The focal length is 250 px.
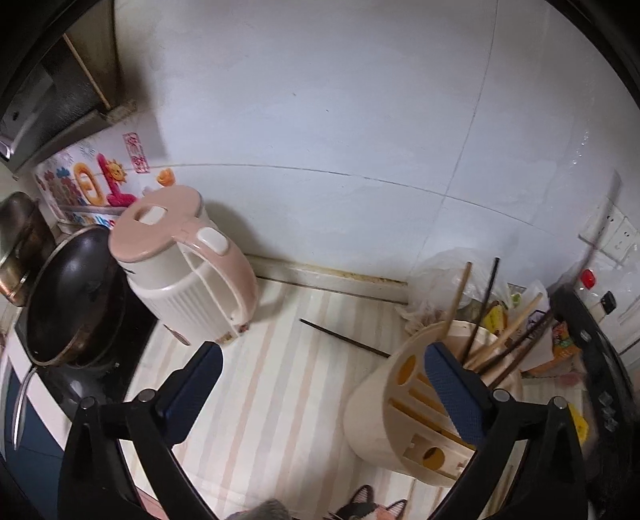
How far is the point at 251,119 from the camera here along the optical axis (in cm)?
24.0

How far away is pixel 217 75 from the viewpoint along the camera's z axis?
0.19m

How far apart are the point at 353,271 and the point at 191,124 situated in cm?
34.7

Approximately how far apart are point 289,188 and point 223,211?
13.0cm

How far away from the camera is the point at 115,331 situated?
318 mm

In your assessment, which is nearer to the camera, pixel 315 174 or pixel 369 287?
pixel 315 174

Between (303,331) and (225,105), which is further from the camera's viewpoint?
(303,331)

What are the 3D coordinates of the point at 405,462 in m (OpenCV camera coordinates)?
(0.059, 0.133, 0.126)

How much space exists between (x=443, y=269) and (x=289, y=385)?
0.29m

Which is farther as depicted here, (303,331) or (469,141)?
(303,331)

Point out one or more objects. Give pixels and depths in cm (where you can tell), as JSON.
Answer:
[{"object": "steel pot", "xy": [16, 248]}, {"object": "black wok", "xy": [72, 296]}, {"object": "cream utensil holder", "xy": [384, 404], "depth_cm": 15.4}]

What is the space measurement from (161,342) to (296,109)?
1.425 ft

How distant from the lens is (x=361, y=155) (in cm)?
25.7

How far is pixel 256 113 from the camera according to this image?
233mm

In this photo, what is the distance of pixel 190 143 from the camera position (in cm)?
27.4

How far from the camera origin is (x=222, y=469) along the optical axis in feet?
0.83

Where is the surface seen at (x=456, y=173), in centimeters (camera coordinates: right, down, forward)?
(15.9, -11.6, 24.1)

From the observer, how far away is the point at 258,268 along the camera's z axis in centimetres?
45.4
